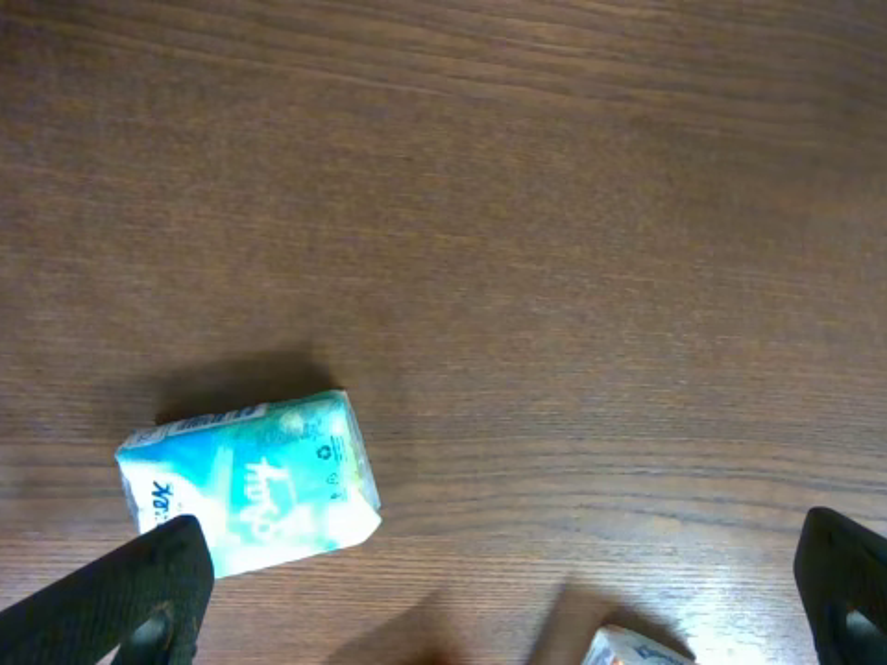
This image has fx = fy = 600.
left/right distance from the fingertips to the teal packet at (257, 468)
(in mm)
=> 82 to the left
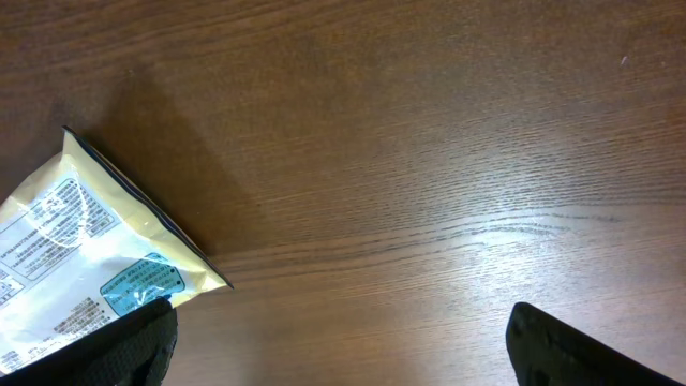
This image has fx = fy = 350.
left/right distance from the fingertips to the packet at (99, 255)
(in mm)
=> 160 to the left
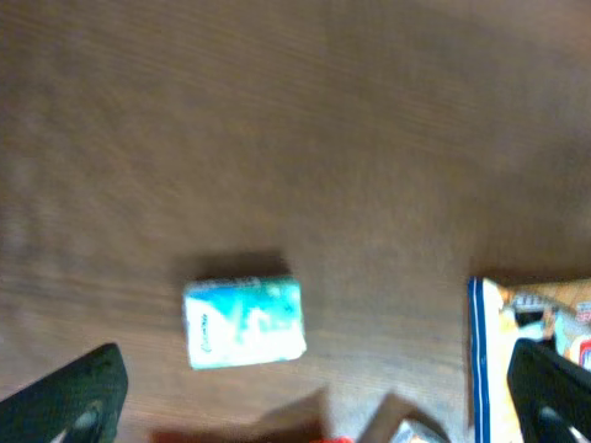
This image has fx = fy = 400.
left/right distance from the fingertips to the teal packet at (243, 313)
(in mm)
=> 49 to the left
